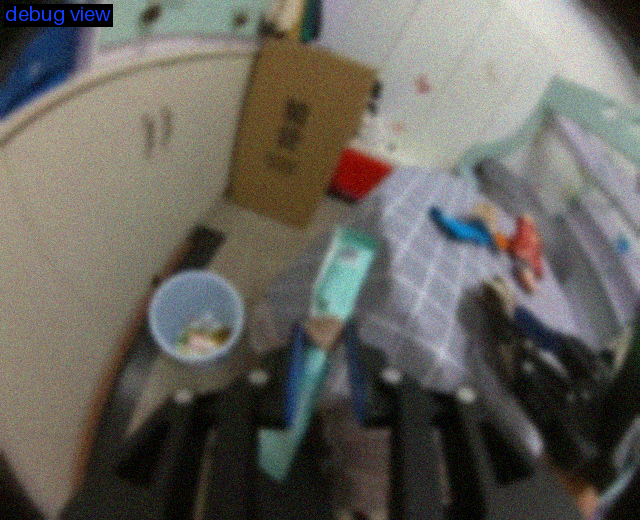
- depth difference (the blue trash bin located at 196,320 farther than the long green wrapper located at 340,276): 57 cm
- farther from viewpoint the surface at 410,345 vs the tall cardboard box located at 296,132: the tall cardboard box located at 296,132
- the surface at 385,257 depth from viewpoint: 21 cm
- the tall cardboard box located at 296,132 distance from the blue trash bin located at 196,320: 78 cm
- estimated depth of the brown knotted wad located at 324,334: 12 cm
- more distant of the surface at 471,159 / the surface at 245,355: the surface at 471,159
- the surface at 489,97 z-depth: 101 cm
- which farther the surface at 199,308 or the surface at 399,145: the surface at 399,145
